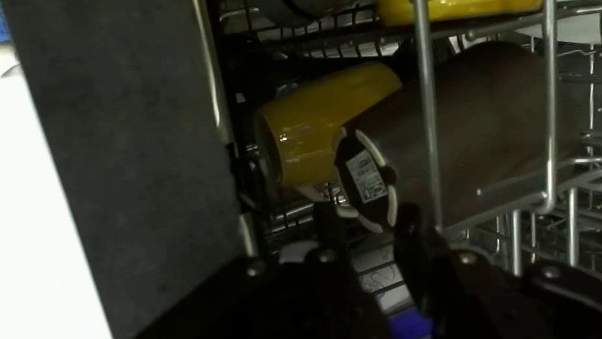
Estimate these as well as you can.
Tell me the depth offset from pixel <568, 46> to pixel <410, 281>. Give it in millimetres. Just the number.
-469

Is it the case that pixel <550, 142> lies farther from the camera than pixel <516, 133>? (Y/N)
N

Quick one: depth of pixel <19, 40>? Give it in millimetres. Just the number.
95

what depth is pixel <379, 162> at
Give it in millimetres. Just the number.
240

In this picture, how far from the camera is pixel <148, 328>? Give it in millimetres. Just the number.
95

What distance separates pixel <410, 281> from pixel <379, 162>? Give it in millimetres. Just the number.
89

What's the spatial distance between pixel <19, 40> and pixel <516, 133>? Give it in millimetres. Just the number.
218

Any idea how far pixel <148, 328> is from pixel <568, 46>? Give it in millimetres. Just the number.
678

